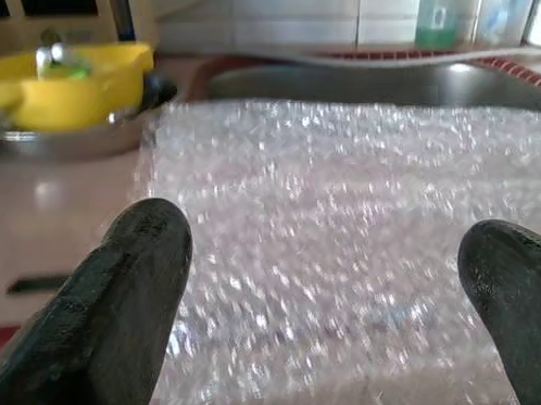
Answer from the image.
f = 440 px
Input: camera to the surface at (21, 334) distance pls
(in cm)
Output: The camera sees the surface at (21, 334) at a depth of 6.3 cm.
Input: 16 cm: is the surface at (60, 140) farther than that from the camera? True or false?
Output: true
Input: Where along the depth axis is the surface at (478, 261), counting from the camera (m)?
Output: Looking through the camera, the surface at (478, 261) is about 0.094 m away.
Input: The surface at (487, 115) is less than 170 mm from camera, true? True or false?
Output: false
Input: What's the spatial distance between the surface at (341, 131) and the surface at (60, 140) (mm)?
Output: The 3D distance between the surface at (341, 131) and the surface at (60, 140) comes to 189 mm.
